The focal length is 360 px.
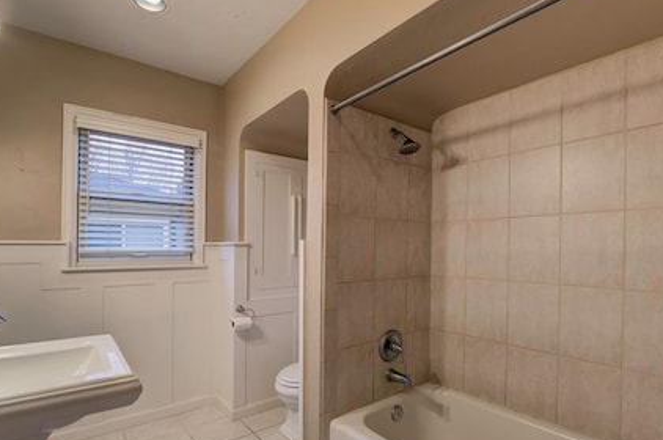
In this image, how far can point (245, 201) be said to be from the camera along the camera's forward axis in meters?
2.65

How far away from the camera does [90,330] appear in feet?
7.81

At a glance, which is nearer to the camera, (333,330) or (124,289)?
(333,330)

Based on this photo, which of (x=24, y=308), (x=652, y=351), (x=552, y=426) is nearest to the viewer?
(x=652, y=351)

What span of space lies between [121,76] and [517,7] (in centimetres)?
243

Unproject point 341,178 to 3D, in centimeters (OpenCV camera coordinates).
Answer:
(7, -20, 183)

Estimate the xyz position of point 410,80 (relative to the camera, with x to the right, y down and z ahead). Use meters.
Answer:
(0.41, -0.68, 1.79)

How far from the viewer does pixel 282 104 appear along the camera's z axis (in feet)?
6.99

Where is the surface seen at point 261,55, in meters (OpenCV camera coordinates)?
(-0.41, -1.00, 2.35)

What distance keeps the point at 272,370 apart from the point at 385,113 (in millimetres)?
1998

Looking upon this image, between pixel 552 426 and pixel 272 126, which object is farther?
pixel 272 126

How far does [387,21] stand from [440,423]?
78.2 inches

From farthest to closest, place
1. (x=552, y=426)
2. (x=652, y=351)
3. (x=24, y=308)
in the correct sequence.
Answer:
(x=24, y=308) > (x=552, y=426) > (x=652, y=351)

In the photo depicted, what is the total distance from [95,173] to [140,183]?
251 millimetres

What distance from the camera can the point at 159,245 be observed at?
2.66 m

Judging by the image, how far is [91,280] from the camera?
95.0 inches

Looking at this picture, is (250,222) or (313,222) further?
(250,222)

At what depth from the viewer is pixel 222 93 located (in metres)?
2.94

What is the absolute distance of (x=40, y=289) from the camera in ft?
7.47

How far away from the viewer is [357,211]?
6.16ft

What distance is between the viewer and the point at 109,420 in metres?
2.39

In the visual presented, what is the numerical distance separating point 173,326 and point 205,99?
66.1 inches

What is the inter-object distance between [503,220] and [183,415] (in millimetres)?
2525
